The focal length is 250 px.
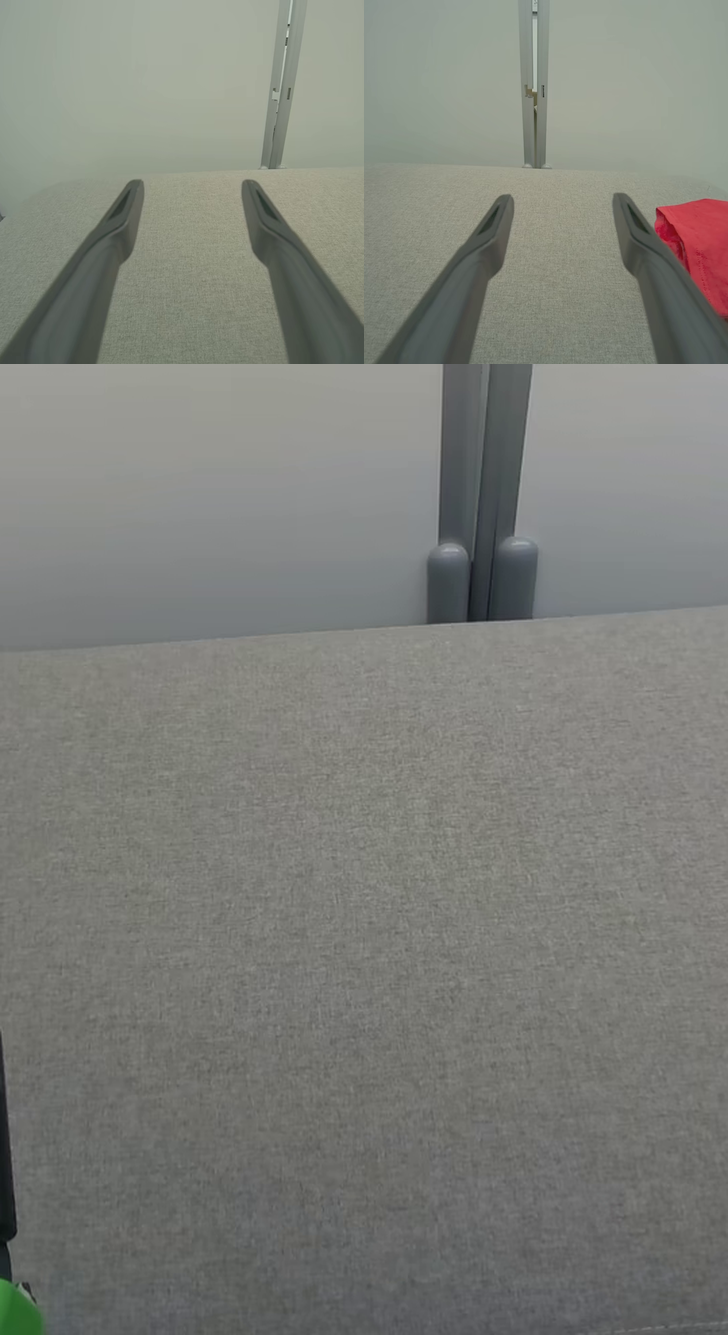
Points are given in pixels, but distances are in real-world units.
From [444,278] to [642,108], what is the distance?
0.803 metres

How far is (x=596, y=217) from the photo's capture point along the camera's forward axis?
397 mm

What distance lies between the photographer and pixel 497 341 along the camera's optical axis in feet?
0.793

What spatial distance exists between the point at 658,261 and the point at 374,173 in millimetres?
596

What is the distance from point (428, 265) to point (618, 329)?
0.760 ft

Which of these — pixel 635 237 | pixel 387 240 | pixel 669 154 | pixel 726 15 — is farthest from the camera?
pixel 669 154

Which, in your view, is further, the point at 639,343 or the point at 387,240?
the point at 387,240

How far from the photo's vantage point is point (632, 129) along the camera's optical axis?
0.794 metres

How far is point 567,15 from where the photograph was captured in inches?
26.02

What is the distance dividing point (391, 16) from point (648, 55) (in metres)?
0.726

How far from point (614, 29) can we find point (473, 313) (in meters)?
0.777

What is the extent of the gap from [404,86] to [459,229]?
0.630 metres

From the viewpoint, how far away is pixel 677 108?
0.748m

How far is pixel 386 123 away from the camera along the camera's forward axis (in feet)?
2.748

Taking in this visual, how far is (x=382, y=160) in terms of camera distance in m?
0.906

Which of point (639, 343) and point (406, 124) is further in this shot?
point (406, 124)

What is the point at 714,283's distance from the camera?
0.779 feet

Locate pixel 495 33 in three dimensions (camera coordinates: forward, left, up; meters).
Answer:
(0.691, 0.139, 0.414)

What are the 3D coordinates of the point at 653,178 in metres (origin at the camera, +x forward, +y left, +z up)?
(0.546, -0.242, 0.008)

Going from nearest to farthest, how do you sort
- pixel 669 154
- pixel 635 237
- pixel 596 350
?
pixel 635 237, pixel 596 350, pixel 669 154

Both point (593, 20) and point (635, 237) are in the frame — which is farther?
point (593, 20)

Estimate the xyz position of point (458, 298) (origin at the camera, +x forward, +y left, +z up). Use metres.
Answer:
(0.066, 0.023, -0.031)

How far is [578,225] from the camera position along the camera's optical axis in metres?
0.380
